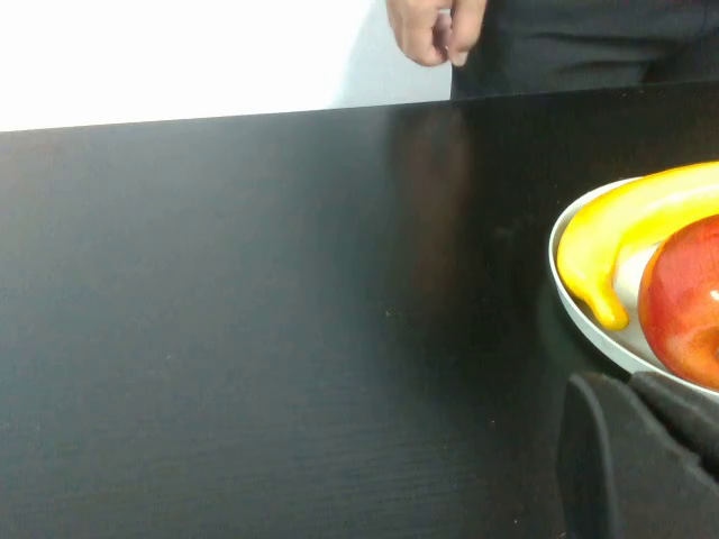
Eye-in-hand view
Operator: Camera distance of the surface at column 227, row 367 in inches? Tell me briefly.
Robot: Approximately 13.9 in.
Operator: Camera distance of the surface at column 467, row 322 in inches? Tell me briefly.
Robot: Approximately 14.6 in.
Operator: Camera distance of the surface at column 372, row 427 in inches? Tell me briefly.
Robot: Approximately 12.6 in.
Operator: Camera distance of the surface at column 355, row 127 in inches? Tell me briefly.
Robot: Approximately 21.2 in.
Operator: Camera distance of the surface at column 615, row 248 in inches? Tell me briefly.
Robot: Approximately 14.6 in.
